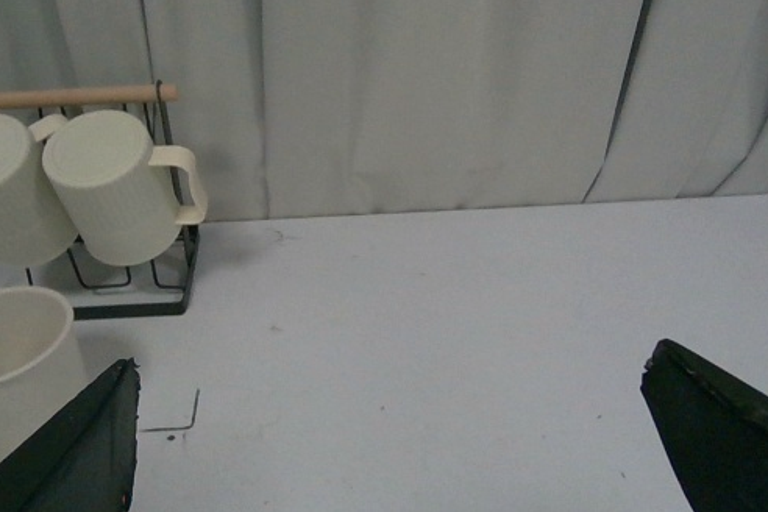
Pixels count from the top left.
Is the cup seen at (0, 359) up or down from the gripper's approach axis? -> Shift down.
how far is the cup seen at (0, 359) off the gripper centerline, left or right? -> My estimate is 22.6 centimetres to the left.
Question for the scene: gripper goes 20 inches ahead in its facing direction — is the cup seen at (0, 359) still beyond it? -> No
